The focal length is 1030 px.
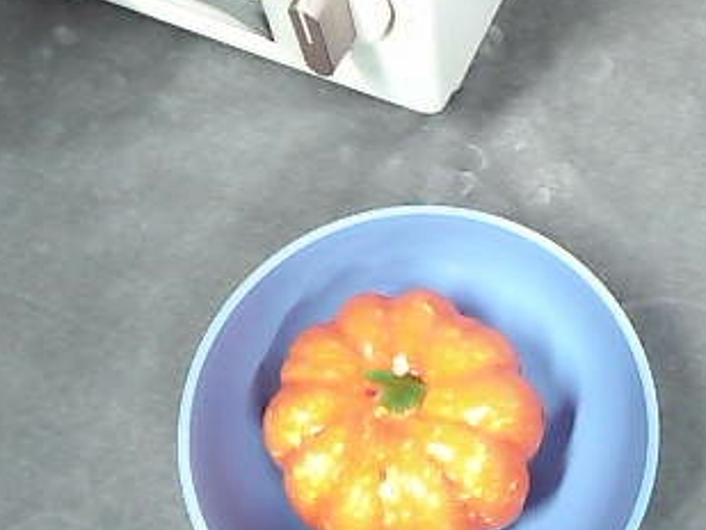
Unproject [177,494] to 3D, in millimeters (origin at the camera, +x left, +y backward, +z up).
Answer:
(58, -344, -76)

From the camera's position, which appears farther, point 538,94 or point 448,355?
point 538,94

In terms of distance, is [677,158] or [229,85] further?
[229,85]

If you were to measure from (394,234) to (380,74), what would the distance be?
0.059m

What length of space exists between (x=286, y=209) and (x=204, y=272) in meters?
0.038

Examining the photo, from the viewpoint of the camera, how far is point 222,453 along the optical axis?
30.6 cm

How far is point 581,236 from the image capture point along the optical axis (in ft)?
1.199

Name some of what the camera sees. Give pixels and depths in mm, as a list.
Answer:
- pumpkin (400, 428): 284 mm
- bowl (599, 474): 304 mm

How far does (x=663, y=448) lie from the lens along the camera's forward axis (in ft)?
1.083

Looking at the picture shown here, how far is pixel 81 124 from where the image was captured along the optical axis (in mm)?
409

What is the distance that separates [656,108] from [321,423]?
186 mm

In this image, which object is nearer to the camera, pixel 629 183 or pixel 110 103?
pixel 629 183

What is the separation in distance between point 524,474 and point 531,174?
0.130 m

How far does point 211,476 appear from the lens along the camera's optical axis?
29.7 centimetres

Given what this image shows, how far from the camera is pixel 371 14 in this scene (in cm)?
31.3

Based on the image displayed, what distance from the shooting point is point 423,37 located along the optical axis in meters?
0.317

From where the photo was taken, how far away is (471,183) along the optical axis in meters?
0.379

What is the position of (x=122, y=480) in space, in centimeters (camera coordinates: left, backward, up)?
(7.7, -34.8, -7.2)
